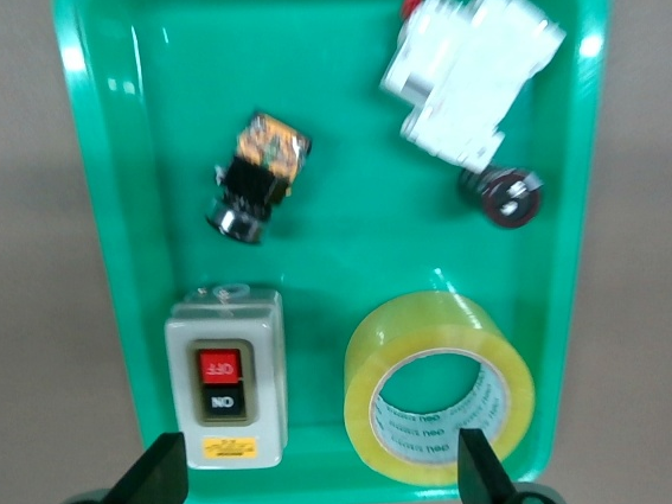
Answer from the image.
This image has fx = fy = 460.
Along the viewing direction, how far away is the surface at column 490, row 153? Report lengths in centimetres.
Close to 23.0 centimetres.

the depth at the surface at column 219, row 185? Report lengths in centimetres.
Around 23.6 centimetres.

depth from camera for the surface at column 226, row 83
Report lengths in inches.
Somewhere near 9.7 inches.

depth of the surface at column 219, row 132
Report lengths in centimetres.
I'd say 25.3 centimetres.

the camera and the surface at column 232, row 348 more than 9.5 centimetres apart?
Yes

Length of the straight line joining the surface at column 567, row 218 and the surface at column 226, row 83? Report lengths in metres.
Looks like 0.198 metres.

